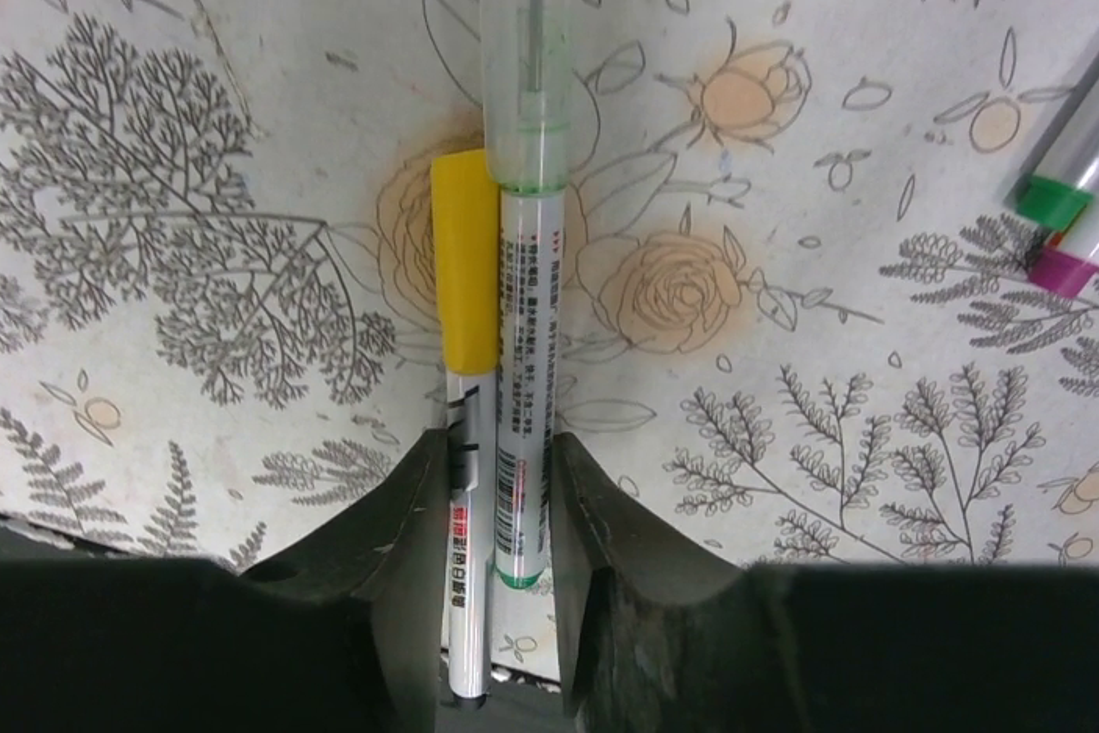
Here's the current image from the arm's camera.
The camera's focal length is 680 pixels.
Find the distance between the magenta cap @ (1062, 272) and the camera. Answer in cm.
about 12.7 cm
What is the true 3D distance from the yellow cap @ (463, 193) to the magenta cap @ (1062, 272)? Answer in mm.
about 114 mm
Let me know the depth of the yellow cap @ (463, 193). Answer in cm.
about 11.6 cm
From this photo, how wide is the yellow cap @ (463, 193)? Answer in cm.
about 1.1 cm
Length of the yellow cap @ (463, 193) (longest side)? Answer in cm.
about 4.1 cm
